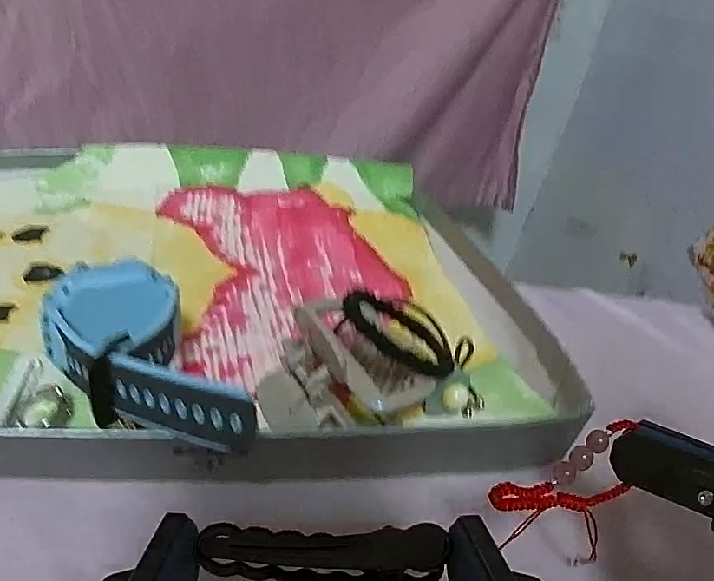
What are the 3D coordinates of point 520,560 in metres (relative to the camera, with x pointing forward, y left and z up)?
(0.180, -0.065, -0.101)

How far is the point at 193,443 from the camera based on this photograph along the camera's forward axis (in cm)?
15.0

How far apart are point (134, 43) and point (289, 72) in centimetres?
29.0

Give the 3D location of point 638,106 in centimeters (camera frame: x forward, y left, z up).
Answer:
(115.7, -69.9, 49.0)

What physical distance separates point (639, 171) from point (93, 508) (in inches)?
52.50

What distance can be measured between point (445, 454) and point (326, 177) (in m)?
0.24

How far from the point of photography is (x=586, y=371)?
0.32m

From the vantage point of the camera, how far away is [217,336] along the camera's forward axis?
0.786 ft

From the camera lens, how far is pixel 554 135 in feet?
4.47

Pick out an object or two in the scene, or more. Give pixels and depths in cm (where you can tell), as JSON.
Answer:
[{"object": "shallow grey tray", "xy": [176, 459], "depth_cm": 15.7}, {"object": "black hair tie", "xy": [402, 329]}, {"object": "blue watch", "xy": [124, 333]}, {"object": "small pale bead charm", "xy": [451, 399], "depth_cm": 22.2}, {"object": "black wavy hair clip", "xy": [324, 555], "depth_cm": 10.6}]

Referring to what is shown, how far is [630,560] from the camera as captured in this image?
0.628ft

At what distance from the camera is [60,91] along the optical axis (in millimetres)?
762

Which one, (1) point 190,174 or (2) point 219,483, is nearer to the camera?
(2) point 219,483

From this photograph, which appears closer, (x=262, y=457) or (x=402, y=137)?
(x=262, y=457)

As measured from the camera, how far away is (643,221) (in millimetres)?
1155

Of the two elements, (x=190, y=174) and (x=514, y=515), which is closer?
(x=514, y=515)

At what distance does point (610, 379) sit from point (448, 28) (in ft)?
2.96

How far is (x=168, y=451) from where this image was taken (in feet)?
0.50
